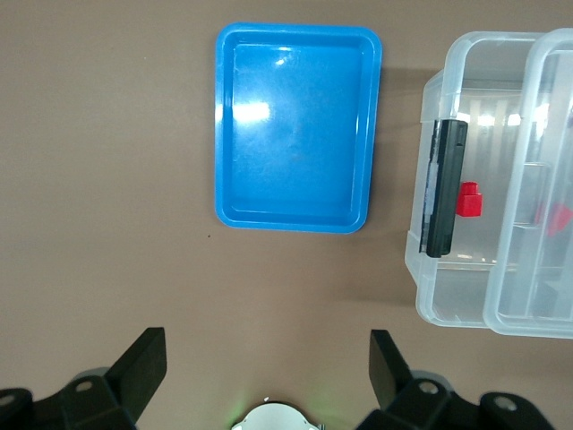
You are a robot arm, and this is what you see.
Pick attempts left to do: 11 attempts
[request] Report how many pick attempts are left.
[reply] 11 attempts
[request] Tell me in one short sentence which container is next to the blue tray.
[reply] A clear plastic container is next to the blue tray.
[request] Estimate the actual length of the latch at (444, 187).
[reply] Looks like 17.8 cm.
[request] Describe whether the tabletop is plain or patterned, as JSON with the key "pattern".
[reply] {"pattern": "plain"}
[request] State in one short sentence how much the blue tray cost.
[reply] I can't tell from the photo how much the blue tray cost.
